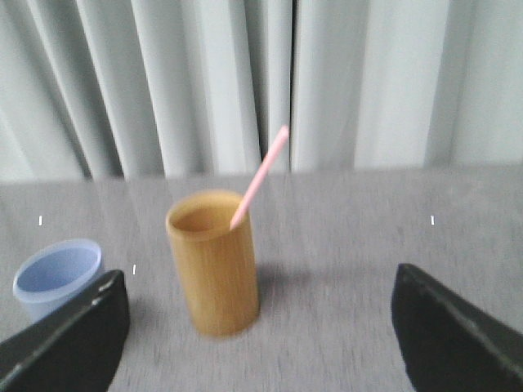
If a right-to-left scan line sweeps across the photo, does it pass the gripper before or after the blue cup?
A: before
B: after
A
Would the blue cup survive a crop that discards the right half of the image?
A: yes
B: no
A
